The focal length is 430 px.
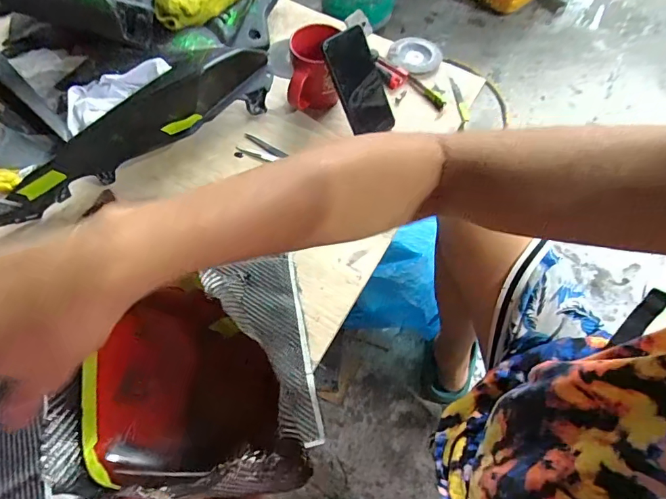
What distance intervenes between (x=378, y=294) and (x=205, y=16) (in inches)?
23.49

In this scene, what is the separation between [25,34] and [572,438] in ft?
2.741

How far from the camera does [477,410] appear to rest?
0.575m

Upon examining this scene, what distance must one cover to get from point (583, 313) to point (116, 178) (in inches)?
26.32

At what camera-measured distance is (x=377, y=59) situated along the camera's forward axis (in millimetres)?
751

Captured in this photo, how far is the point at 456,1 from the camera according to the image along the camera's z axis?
4.390ft

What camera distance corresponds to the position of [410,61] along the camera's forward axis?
76.5cm

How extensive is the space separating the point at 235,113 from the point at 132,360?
0.472 m

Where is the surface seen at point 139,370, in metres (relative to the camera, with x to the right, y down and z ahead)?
(-0.164, 0.102, 0.354)

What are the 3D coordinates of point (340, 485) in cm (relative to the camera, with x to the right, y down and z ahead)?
(1.3, 44.7, 81.5)

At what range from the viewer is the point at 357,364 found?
0.916 meters

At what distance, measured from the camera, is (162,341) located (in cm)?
36.3

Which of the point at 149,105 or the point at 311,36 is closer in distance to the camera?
the point at 149,105

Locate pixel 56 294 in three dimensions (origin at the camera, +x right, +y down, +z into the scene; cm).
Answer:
(-13.0, 2.1, 19.6)

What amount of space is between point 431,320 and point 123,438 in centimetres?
60.8

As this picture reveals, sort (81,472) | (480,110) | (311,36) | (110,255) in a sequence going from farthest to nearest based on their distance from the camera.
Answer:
1. (480,110)
2. (311,36)
3. (81,472)
4. (110,255)

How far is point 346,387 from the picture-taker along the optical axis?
0.892 metres

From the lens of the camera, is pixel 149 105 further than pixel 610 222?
Yes

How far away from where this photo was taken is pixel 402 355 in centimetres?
93.0

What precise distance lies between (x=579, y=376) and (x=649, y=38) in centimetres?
141.8

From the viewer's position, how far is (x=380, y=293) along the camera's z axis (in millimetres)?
820

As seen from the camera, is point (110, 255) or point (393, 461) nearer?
point (110, 255)

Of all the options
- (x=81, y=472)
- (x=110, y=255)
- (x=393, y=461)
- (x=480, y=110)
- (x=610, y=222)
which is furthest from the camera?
(x=480, y=110)
